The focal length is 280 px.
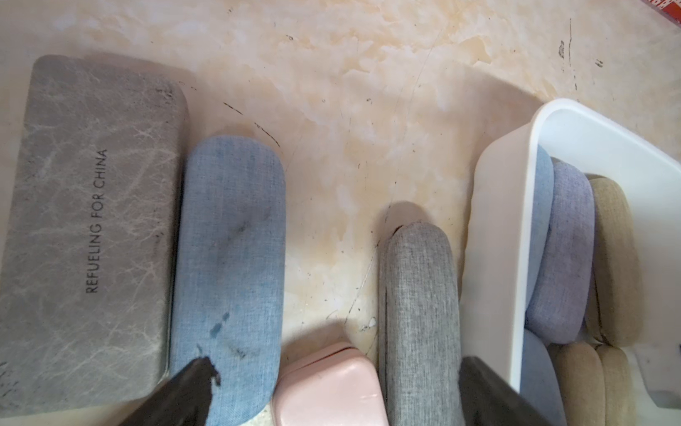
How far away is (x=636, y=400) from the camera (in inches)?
11.66

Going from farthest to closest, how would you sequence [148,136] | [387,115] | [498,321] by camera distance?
[387,115] > [498,321] > [148,136]

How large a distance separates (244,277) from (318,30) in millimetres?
189

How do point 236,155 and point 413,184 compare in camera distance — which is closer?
point 236,155

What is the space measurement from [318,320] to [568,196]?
247mm

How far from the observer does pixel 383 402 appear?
0.612 feet

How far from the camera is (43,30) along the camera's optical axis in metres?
0.158

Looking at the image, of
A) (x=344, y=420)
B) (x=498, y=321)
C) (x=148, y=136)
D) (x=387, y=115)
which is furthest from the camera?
(x=387, y=115)

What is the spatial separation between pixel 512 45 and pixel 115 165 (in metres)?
0.381

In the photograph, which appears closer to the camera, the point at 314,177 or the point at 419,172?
the point at 314,177

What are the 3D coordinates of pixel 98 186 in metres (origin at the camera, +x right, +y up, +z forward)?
(-0.120, 0.012, 0.134)

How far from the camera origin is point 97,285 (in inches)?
5.11

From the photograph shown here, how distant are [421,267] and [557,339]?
16.2 cm

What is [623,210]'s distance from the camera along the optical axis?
0.290 m

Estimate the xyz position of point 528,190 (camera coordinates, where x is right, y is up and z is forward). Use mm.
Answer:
(130, 15, 198)

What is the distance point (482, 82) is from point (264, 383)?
0.316 meters

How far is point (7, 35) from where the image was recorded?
15.1cm

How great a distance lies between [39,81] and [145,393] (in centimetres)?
15.0

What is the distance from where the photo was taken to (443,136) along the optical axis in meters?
0.264

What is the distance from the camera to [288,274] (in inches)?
7.74

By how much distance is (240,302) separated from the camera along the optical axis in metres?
0.155

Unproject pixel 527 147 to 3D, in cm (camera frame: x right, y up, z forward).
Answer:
(13.3, 4.4, 20.5)
